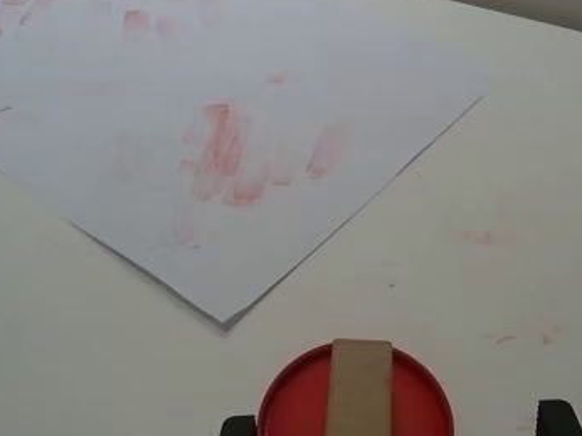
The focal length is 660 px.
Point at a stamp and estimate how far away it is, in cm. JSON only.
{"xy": [355, 433], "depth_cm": 18.5}
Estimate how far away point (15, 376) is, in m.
0.23
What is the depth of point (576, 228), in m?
0.29
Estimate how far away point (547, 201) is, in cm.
29.6
